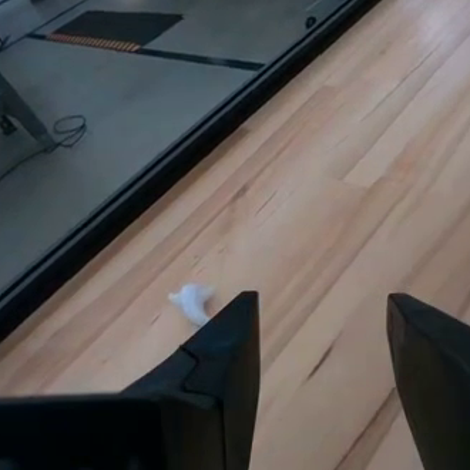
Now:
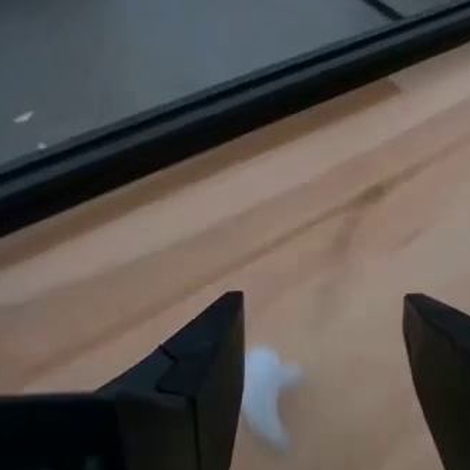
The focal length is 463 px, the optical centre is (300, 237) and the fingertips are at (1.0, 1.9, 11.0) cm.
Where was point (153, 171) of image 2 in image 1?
[123, 230]
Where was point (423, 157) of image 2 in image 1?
[267, 161]
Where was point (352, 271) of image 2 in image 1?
[235, 234]
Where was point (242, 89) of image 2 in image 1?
[159, 161]
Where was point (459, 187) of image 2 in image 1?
[290, 168]
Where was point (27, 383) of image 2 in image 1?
[66, 367]
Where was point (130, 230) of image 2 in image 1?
[113, 266]
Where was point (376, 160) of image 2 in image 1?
[241, 173]
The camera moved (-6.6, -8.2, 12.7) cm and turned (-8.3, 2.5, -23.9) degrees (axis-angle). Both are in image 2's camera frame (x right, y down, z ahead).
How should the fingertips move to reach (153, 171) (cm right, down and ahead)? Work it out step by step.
In image 1: (123, 230)
Lens distortion: small
With the camera's turn undone = (123, 230) rotated by (8.3, -2.5, 23.9) degrees = (128, 85)
Disparity in y = 85 - 171 = -86 px
Pixels from centre = 85 - 237 = -152 px
Depth = (focal length * move down - pixels from centre * move ahead) / disparity = (463 * (-8.2) - (-152) * 12.7) / (-86) = (-3796.6 - (-1930.4)) / (-86) = -1866.2 / (-86) = 21.7 cm
Right of the camera = (x - centre x) * depth / focal length = (153 - 300) * 21.7 / 463 = -6.9 cm
Down from the camera = (y - centre y) * depth / focal length = (171 - 237) * 21.7 / 463 = -3.1 cm
From the fingertips = (right, down, depth) - fingertips = (-6.9, -3.1, 21.7) - (1.0, 1.9, 11.0) = (-7.9, -5.0, 10.7) cm
Between the fingers? no
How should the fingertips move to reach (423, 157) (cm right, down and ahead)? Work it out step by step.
In image 1: (267, 161)
Lens distortion: small
With the camera's turn undone = (267, 161) rotated by (8.3, -2.5, 23.9) degrees = (295, 80)
Disparity in x = 295 - 423 = -128 px
Pixels from centre = 295 - 300 = -5 px
Depth = (focal length * move right - pixels from centre * move ahead) / disparity = (463 * (-6.6) - (-5) * 12.7) / (-128) = (-3055.8 - (-63.5)) / (-128) = -2992.3 / (-128) = 23.4 cm
Right of the camera = (x - centre x) * depth / focal length = (423 - 300) * 23.4 / 463 = 6.2 cm
Down from the camera = (y - centre y) * depth / focal length = (157 - 237) * 23.4 / 463 = -4.0 cm
From the fingertips = (right, down, depth) - fingertips = (6.2, -4.0, 23.4) - (1.0, 1.9, 11.0) = (5.2, -5.9, 12.4) cm
Between the fingers? no
